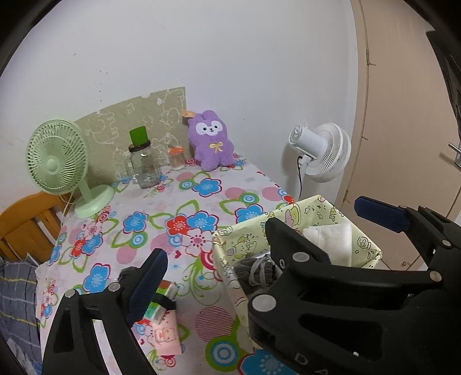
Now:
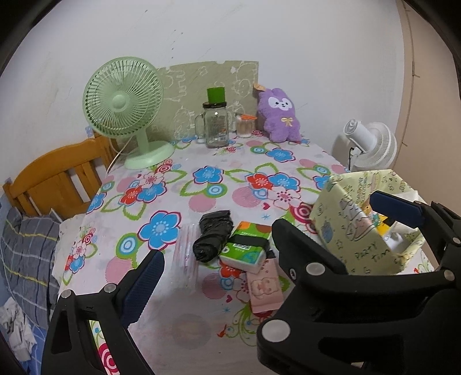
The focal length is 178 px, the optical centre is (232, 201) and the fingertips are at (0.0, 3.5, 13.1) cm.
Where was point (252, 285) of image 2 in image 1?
[155, 333]
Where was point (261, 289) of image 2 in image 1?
[162, 337]
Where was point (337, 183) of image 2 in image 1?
[217, 243]
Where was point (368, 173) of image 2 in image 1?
[277, 212]
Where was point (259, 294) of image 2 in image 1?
[160, 341]
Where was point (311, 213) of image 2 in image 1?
[214, 261]
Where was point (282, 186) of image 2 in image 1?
[198, 228]
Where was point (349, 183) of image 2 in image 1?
[245, 233]
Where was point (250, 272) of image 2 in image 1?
[153, 322]
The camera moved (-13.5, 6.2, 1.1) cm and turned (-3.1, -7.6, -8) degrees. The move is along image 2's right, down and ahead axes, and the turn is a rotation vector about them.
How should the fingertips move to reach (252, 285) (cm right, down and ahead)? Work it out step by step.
In image 1: (155, 333)
Lens distortion: too large to triangulate
Depth ≈ 20.1 cm
Right of the camera ≈ 2.4 cm
Down from the camera ≈ 10.3 cm
From the fingertips = (right, down, depth) - fingertips = (2.4, 10.3, 20.1) - (0.0, 3.5, 13.1) = (2.4, 6.8, 7.0) cm
Would the fingertips close on that exact spot? no
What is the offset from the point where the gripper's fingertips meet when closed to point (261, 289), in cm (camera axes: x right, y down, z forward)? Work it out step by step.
In image 1: (162, 337)
Lens distortion: too large to triangulate
Depth ≈ 19.5 cm
Right of the camera ≈ 3.5 cm
Down from the camera ≈ 10.7 cm
From the fingertips = (right, down, depth) - fingertips = (3.5, 10.7, 19.5) - (0.0, 3.5, 13.1) = (3.5, 7.2, 6.4) cm
Would the fingertips close on that exact spot? no
